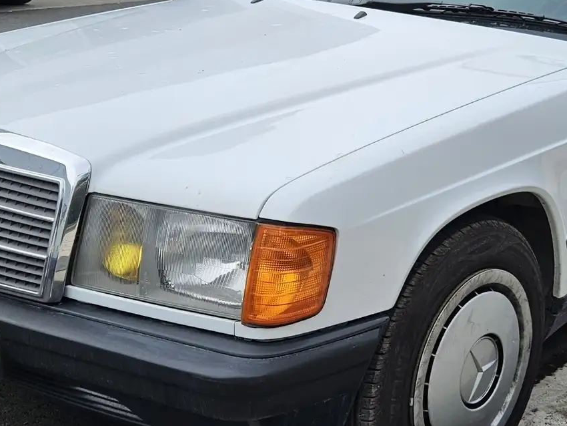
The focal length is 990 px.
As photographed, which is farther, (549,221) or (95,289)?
(549,221)

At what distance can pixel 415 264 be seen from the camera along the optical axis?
7.53 feet

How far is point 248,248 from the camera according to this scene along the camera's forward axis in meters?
2.07

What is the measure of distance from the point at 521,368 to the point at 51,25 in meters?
2.04

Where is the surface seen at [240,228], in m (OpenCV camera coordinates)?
(-0.09, 0.03, 2.07)

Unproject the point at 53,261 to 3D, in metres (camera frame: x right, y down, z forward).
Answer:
(-0.51, 0.11, 2.20)

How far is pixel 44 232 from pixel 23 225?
68 millimetres

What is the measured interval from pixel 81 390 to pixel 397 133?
0.93m

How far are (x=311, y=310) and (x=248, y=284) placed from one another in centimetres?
15

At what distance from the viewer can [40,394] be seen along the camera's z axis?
2.37 meters

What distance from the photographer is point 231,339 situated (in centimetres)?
208

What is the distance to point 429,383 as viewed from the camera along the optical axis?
2.38 m

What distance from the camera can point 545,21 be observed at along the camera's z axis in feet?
9.97

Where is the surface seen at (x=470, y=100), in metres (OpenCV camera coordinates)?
(0.47, -0.28, 2.50)

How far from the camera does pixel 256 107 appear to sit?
2427 millimetres

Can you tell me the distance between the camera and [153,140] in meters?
2.26

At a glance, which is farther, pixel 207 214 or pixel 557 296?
pixel 557 296

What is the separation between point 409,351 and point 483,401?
43cm

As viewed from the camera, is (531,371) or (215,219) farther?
(531,371)

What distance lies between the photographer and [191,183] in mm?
2104

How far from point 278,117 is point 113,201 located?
1.52 ft
